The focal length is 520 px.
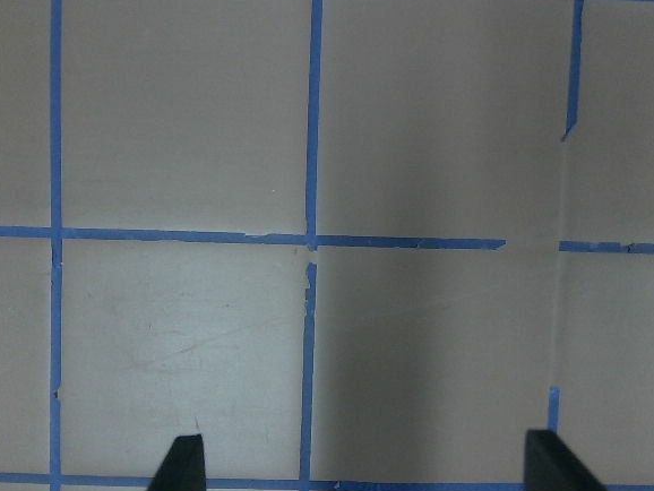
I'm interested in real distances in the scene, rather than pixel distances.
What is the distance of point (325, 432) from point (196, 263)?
0.206m

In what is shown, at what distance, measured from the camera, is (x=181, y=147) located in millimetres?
491

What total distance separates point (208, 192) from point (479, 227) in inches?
10.17

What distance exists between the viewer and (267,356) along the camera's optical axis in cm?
50.2

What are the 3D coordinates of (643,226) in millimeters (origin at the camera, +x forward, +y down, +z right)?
(507, -18, 303)

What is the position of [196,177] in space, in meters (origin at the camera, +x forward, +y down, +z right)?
(0.493, -0.064, -0.123)

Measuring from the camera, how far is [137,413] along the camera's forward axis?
1.642 feet

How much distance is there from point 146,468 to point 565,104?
531mm

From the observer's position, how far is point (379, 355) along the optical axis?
1.655 ft

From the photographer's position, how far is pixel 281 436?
50.5cm

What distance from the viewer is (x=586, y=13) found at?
0.497 m

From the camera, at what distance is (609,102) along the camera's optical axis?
501mm

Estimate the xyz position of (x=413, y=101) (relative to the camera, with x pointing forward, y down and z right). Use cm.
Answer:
(49.6, -13.5, 8.1)

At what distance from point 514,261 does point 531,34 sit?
0.214m

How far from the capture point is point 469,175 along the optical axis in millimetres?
500

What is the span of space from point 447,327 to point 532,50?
0.895 feet

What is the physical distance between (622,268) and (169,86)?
0.464 m

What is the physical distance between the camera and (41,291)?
49.3cm
